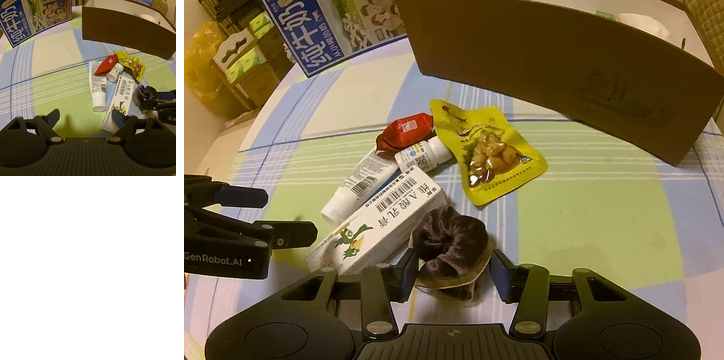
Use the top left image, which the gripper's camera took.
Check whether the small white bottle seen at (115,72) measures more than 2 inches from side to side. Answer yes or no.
No

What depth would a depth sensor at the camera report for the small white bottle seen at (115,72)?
8.7 inches

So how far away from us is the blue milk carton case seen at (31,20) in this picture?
10.4 inches

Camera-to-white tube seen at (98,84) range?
8.7 inches

